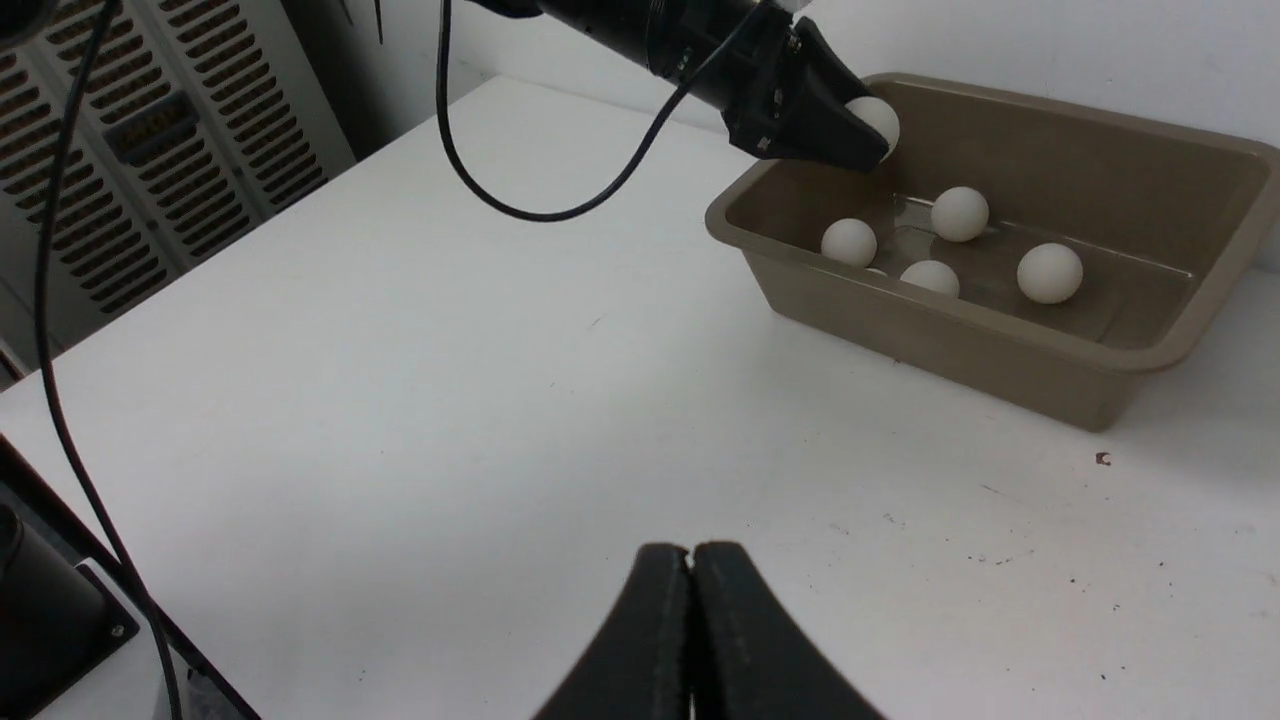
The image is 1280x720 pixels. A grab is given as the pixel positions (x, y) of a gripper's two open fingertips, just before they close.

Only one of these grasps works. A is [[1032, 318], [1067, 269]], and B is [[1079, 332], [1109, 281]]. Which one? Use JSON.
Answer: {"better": "A", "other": "slips"}

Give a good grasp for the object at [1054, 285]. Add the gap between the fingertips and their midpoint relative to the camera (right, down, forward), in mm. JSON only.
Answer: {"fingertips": [[1010, 269], [1099, 298]], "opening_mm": 61, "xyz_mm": [267, -63, 618]}

